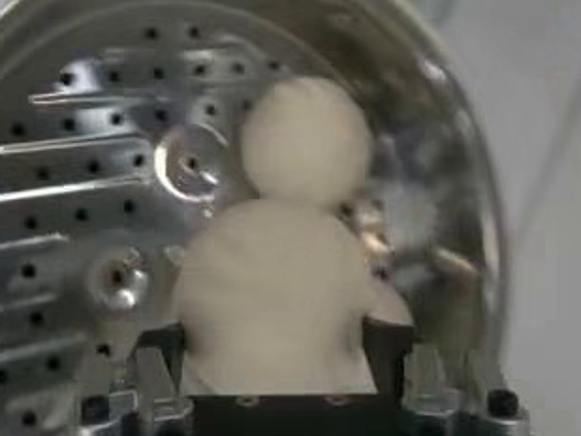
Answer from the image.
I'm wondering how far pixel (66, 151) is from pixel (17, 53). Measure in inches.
~2.1 in
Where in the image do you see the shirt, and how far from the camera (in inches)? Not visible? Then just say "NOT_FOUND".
NOT_FOUND
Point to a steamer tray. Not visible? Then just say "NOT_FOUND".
(47, 217)
